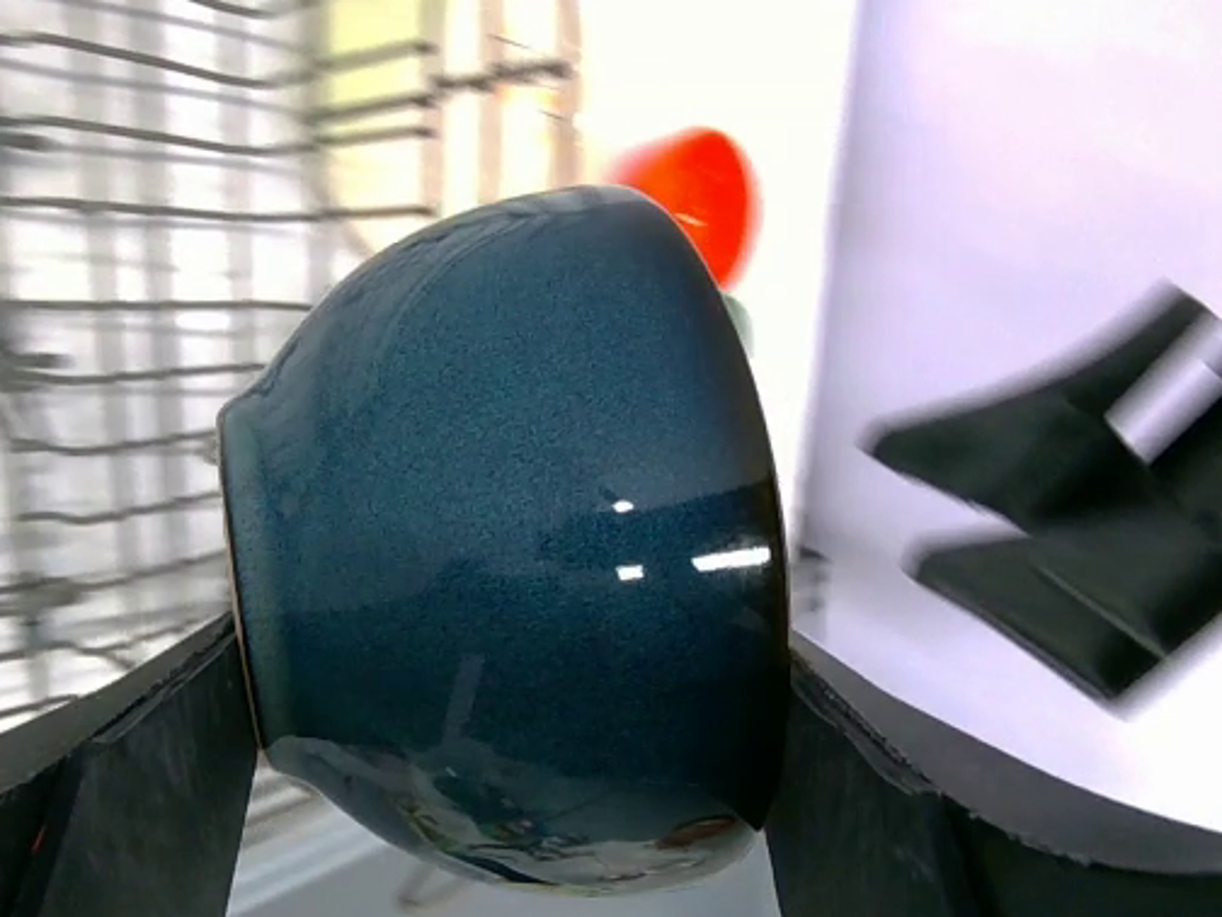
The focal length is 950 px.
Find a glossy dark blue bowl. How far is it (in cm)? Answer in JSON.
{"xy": [500, 500], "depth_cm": 11.3}
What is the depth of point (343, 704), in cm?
12.1
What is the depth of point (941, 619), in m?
0.881
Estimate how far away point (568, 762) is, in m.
0.115
